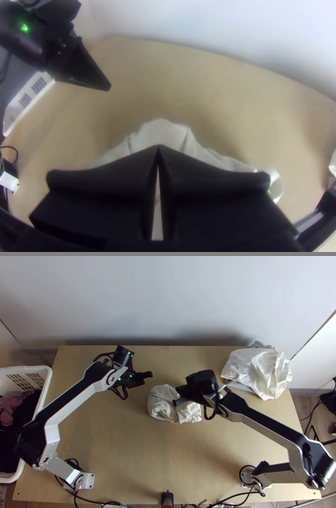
- depth of the shirt seen at [164, 133]: 21.9 centimetres
- est. distance the shirt seen at [164, 133] to the point at [200, 141]: 9.3 centimetres
- depth reading for the point at [228, 76]: 35.6 centimetres
- the point at [283, 66] camera depth: 40.1 centimetres
- the point at [160, 103] distance from viewpoint: 35.2 centimetres
